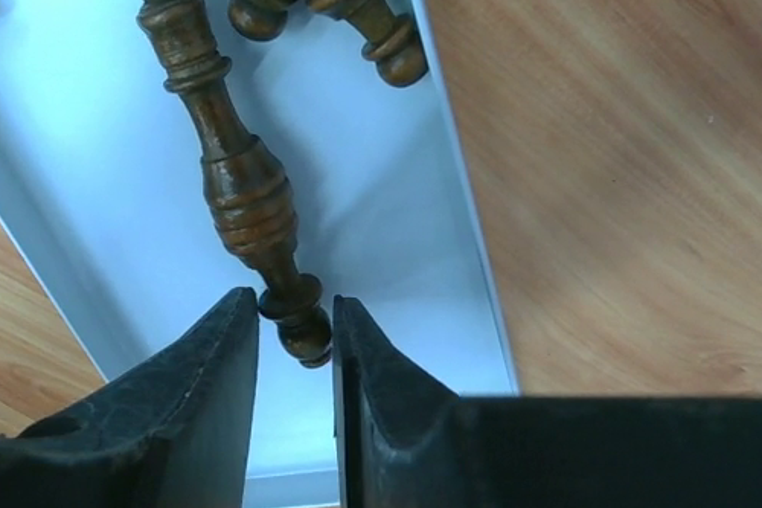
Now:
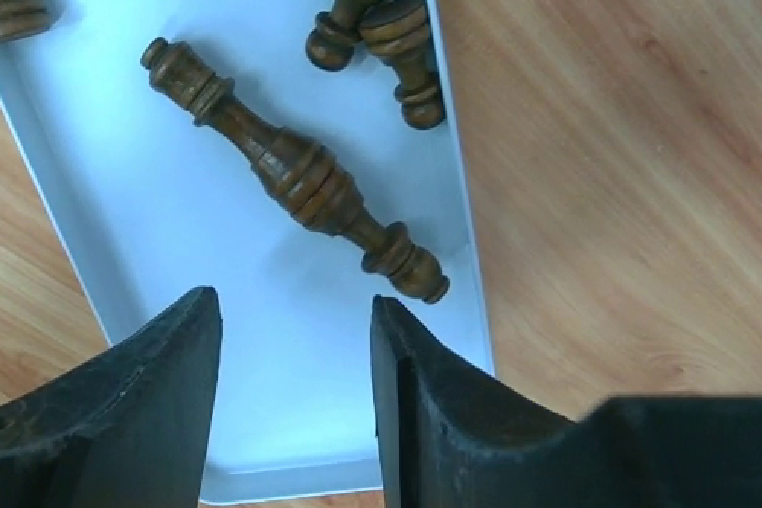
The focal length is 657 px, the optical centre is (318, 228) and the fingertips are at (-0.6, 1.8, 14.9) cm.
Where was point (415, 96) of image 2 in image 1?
[384, 46]
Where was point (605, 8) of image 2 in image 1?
out of view
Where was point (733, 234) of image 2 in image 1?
out of view
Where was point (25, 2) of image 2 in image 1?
out of view
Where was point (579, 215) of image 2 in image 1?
[611, 201]
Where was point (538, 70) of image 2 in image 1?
[552, 32]
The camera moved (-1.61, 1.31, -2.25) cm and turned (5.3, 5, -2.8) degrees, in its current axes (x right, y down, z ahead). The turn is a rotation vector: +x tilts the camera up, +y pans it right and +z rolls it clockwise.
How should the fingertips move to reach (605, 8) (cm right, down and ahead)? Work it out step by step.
Match in image 1: out of view, so can't triangulate
Depth ~ 14.1 cm
Right of the camera = (x - centre x) * depth / focal length = (605 - 318) * 14.1 / 657 = 6.2 cm
Down from the camera = (y - centre y) * depth / focal length = (8 - 228) * 14.1 / 657 = -4.7 cm
Offset = (right, down, depth) - fingertips = (6.2, -4.7, 14.1) - (-0.6, 1.8, 14.9) = (6.8, -6.5, -0.8) cm
Would closing now pinch that exact spot? no
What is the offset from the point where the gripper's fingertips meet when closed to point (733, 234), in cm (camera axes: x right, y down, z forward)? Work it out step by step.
Match in image 1: out of view, so can't triangulate
Depth ~ 16.1 cm
Right of the camera = (x - centre x) * depth / focal length = (733 - 318) * 16.1 / 657 = 10.2 cm
Down from the camera = (y - centre y) * depth / focal length = (234 - 228) * 16.1 / 657 = 0.1 cm
Offset = (right, down, depth) - fingertips = (10.2, 0.1, 16.1) - (-0.6, 1.8, 14.9) = (10.8, -1.7, 1.2) cm
Would closing now pinch that exact spot? no
